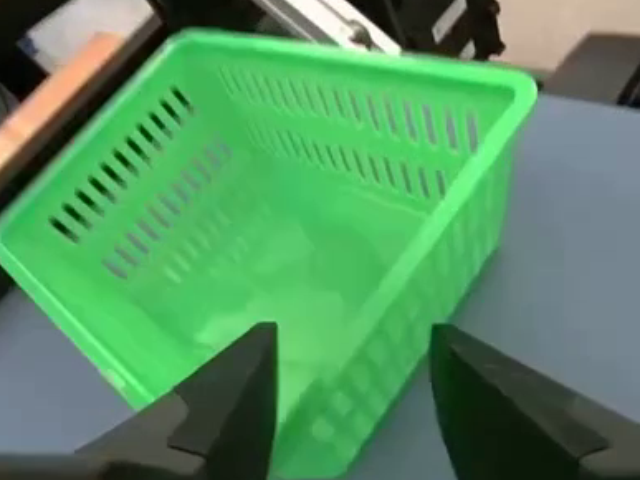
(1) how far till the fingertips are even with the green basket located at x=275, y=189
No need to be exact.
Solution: 4 in
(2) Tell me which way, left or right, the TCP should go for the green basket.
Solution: left
